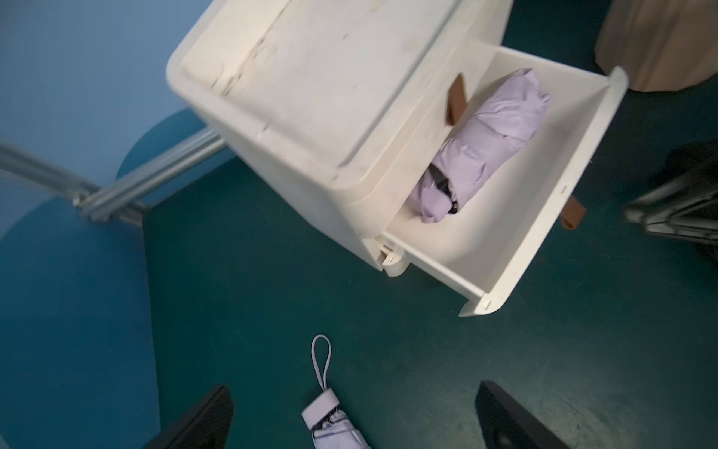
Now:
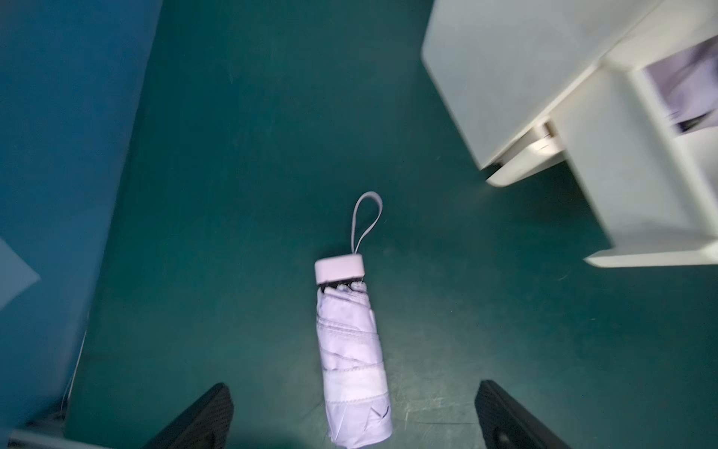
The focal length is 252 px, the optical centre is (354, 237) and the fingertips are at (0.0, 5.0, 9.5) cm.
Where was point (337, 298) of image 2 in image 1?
[324, 436]
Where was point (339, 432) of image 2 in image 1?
out of view
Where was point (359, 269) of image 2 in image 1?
[333, 401]
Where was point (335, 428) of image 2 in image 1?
out of view
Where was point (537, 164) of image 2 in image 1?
[401, 265]
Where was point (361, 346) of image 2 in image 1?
out of view
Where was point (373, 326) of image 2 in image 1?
[360, 442]
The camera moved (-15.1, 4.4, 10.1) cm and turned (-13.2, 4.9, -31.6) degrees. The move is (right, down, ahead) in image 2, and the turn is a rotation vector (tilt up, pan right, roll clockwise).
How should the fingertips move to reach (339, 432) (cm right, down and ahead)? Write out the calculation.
In image 1: out of view, so can't triangulate
Estimated depth ≈ 24.3 cm
Right of the camera ≈ -1.5 cm
Down from the camera ≈ 17.6 cm
From the fingertips = (right, down, depth) - fingertips = (-1.5, 17.6, 24.3) - (0.0, 5.0, 9.5) = (-1.5, 12.6, 14.8) cm
Is that point where the fingertips would close? no
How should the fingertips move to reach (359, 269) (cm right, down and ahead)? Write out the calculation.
In image 1: (333, 401)
Lens distortion: small
With the camera's turn undone = (333, 401) rotated by (13.2, -4.9, 31.6) degrees = (253, 296)
Parallax in x = 253 - 359 = -106 px
Pixels from centre = 253 - 354 = -101 px
Depth = (focal length * move right - pixels from centre * move ahead) / parallax = (252 * (-15.1) - (-101) * 10.1) / (-106) = (-3805.2 - (-1020.1)) / (-106) = -2785.1 / (-106) = 26.3 cm
Right of the camera = (x - centre x) * depth / focal length = (359 - 354) * 26.3 / 252 = 0.5 cm
Down from the camera = (y - centre y) * depth / focal length = (269 - 237) * 26.3 / 252 = 3.3 cm
From the fingertips = (right, down, depth) - fingertips = (0.5, 3.3, 26.3) - (0.0, 5.0, 9.5) = (0.5, -1.7, 16.8) cm
Is that point where the fingertips would close? no
